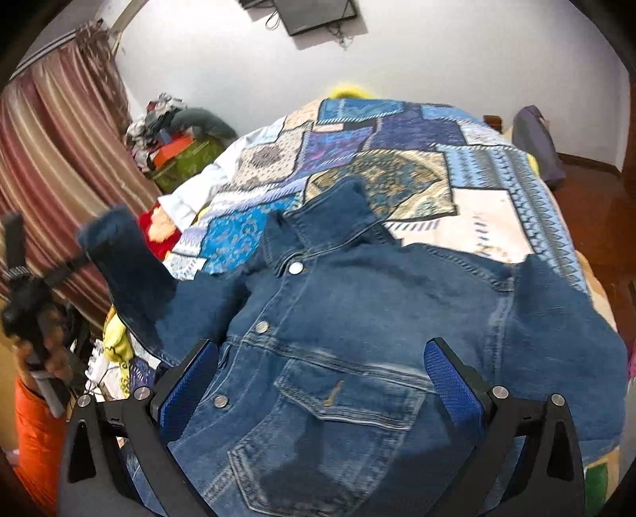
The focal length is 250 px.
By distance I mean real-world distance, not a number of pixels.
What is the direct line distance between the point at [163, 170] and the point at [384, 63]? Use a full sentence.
As the crow flies, the point at [163, 170] to the point at [384, 63] is 1.550 meters.
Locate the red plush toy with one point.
[158, 231]
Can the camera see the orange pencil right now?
no
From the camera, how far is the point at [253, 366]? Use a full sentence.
The estimated depth of the point at [253, 366] from the camera is 0.243 meters.
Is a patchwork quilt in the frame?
yes
